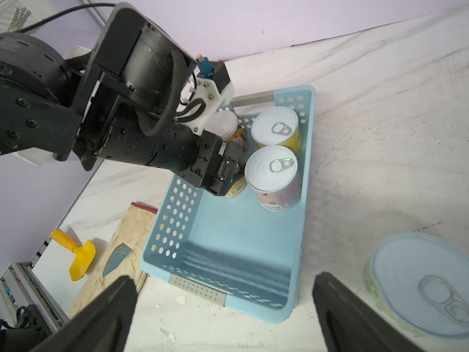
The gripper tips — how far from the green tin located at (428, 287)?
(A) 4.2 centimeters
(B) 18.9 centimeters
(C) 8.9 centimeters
(B) 18.9 centimeters
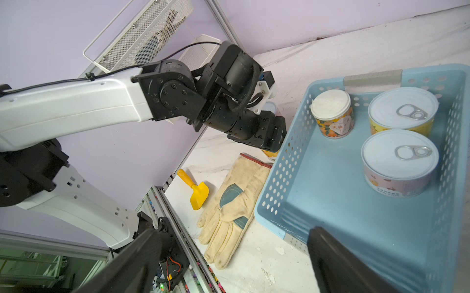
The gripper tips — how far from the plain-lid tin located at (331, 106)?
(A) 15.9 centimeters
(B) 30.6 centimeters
(B) 30.6 centimeters
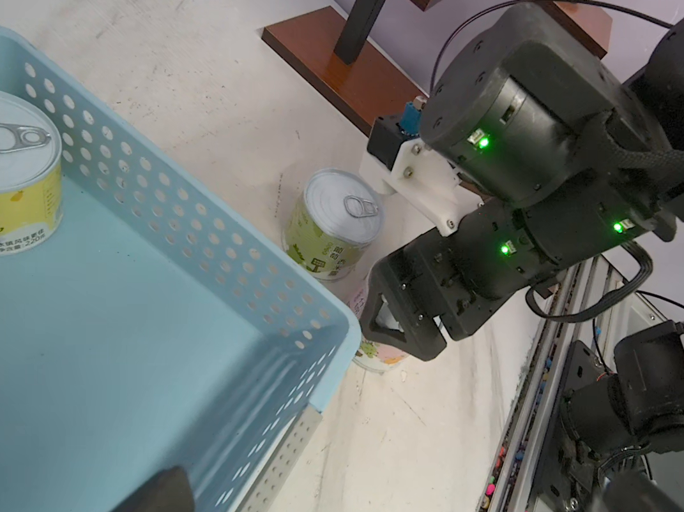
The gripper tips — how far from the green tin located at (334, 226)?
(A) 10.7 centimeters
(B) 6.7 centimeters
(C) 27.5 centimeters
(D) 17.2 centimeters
(C) 27.5 centimeters
